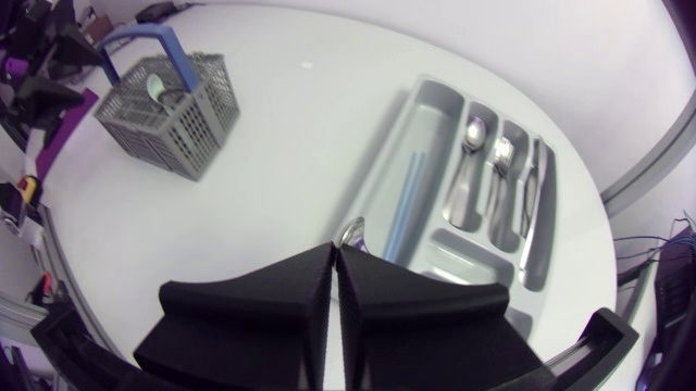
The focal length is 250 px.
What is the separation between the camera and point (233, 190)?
1.043 ft

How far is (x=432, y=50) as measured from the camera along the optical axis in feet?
1.687

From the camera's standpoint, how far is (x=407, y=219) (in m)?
0.299

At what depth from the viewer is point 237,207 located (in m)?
0.306

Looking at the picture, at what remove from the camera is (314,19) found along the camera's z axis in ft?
1.877

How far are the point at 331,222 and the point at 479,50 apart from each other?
562 mm

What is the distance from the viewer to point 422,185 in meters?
0.325

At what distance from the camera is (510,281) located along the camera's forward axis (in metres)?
0.224

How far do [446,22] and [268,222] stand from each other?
0.597 meters

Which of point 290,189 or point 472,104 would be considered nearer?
point 290,189

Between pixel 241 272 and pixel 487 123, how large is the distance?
0.429 meters

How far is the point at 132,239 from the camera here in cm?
27.1

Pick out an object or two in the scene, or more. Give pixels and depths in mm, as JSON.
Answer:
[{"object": "knife", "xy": [534, 196], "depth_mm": 294}, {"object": "spoon", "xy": [469, 163], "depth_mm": 344}]

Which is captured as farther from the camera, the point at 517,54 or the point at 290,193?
the point at 517,54

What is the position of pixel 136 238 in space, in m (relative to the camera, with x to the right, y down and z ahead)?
(-0.303, 0.083, 0.273)

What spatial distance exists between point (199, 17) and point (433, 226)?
950 mm

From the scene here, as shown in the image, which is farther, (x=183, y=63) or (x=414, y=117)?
(x=414, y=117)

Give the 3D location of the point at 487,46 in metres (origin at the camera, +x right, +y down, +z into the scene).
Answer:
(0.372, -0.341, 0.463)
